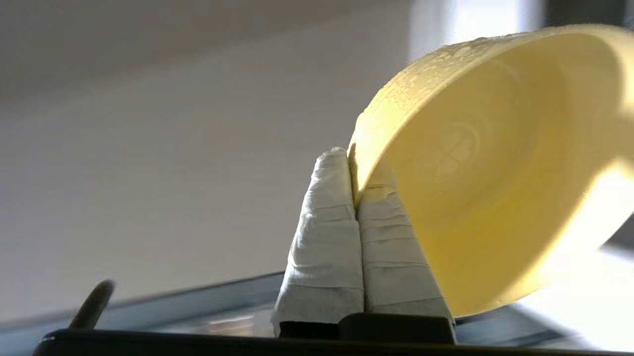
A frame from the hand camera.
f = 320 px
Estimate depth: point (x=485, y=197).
It's roughly 7.5 inches from the lens.
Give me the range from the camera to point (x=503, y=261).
Close to 7.1 inches.
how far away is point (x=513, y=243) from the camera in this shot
Looks like 7.1 inches.
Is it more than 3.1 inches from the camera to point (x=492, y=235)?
Yep.
